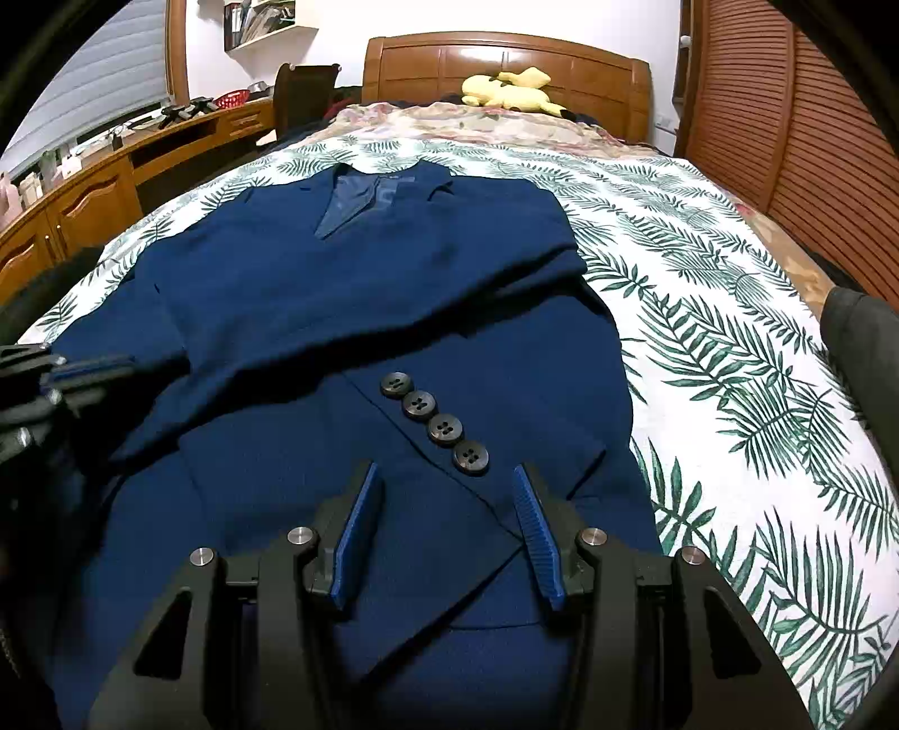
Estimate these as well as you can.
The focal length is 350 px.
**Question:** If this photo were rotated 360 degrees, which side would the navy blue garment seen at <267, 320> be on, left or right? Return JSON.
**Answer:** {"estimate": "left"}

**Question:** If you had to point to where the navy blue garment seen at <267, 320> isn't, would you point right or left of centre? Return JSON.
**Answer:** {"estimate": "right"}

